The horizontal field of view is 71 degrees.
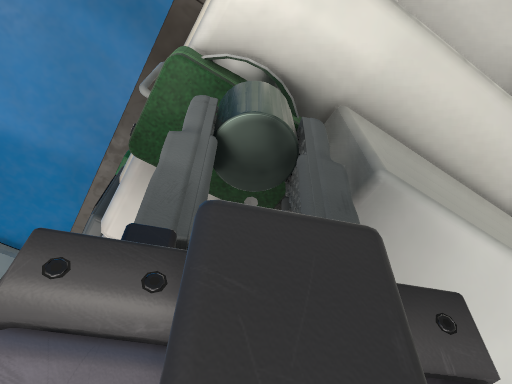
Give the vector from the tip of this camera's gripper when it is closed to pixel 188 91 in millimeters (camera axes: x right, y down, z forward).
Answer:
(-34, -26, 26)

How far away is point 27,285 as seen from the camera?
6.2cm

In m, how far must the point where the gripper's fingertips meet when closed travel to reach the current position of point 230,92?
0.02

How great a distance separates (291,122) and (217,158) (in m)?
0.03

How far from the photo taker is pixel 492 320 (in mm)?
199

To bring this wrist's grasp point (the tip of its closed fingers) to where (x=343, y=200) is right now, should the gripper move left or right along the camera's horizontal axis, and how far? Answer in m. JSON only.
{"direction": "right", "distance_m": 0.029}

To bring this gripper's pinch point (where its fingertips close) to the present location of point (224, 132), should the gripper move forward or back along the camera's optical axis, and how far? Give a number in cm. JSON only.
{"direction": "back", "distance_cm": 2.3}

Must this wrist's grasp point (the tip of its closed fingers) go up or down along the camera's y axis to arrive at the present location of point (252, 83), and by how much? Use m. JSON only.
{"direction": "up", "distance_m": 0.023}

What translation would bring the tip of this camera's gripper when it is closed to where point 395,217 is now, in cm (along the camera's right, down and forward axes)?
(6.4, 3.7, 0.3)

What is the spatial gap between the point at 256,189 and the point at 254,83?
0.161 feet

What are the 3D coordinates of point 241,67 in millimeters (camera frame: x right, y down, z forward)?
(-9, -73, 209)

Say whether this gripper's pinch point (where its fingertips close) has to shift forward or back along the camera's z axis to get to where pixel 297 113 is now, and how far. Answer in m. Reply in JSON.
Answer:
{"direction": "forward", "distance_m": 0.056}

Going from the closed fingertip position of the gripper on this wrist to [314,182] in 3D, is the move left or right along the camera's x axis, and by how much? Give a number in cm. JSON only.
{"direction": "right", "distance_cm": 2.0}

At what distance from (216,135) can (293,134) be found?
1.14 inches

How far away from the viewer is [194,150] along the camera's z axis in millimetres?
115

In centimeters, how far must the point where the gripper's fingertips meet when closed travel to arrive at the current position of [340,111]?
8.0

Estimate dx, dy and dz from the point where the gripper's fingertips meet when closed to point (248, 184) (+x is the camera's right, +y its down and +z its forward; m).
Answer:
(-0.002, 0.022, -0.010)

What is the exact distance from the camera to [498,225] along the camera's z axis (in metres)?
0.20

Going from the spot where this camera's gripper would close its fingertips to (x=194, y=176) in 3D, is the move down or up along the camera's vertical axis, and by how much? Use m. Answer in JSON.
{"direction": "down", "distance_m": 0.021}

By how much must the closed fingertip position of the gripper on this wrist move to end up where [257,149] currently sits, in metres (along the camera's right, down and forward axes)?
(0.002, 0.009, -0.019)
